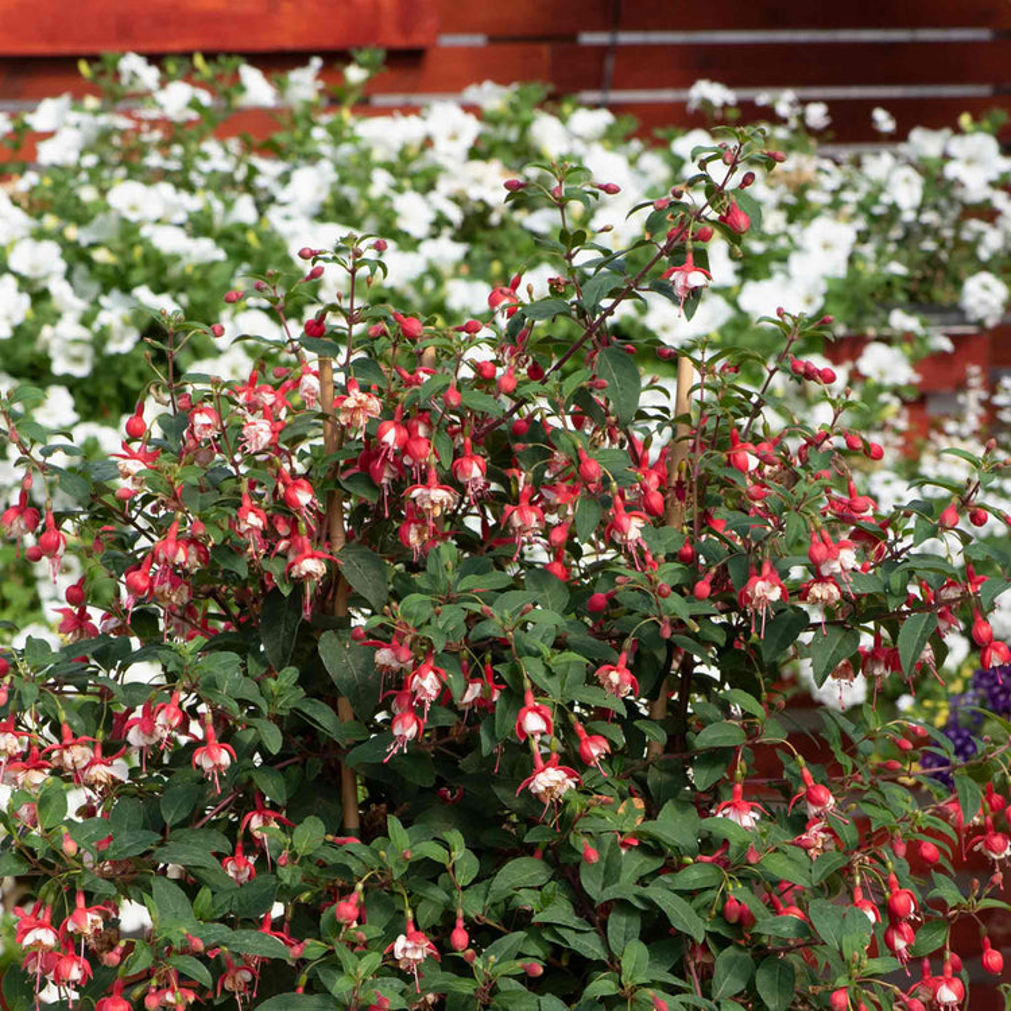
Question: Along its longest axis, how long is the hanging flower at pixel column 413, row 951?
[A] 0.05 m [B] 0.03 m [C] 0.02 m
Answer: A

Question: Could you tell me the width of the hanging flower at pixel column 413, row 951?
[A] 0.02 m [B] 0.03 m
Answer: B

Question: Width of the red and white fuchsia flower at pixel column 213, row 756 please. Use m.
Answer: 0.03 m

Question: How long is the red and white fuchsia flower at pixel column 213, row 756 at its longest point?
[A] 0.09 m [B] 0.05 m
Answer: B

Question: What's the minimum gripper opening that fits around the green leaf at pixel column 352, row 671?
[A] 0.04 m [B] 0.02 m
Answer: A

